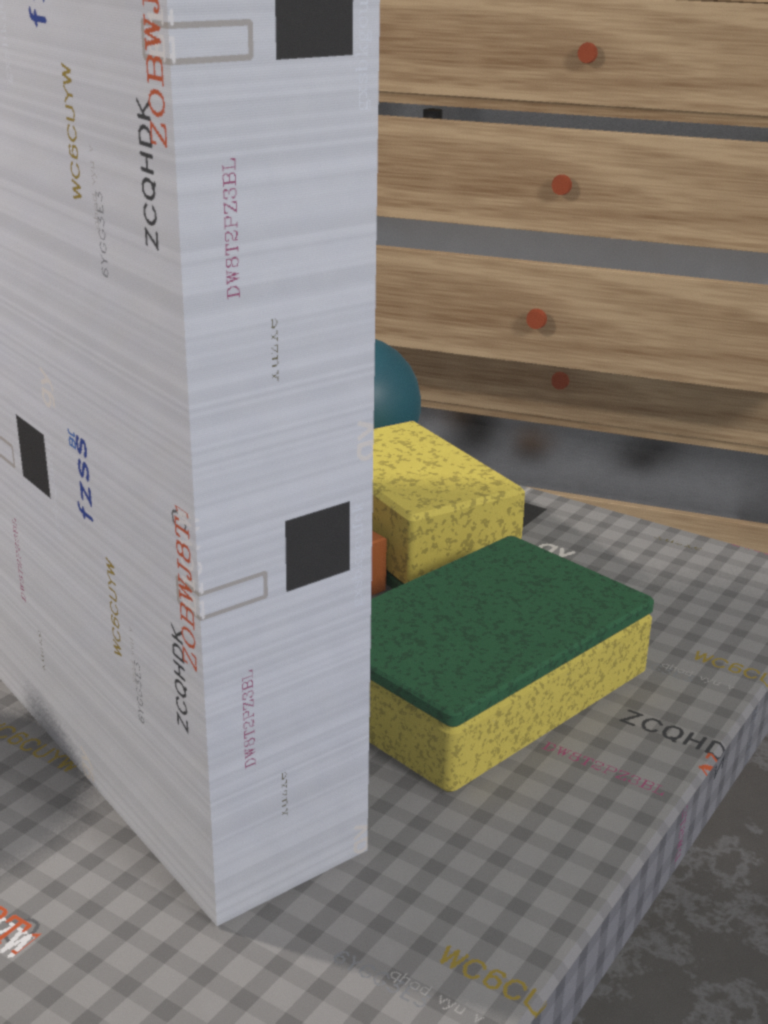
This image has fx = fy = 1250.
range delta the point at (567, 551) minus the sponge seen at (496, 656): 13.8 centimetres
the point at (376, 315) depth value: 176.3 centimetres
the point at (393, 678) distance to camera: 40.2 centimetres
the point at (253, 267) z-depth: 27.6 centimetres
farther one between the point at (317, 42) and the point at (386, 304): the point at (386, 304)
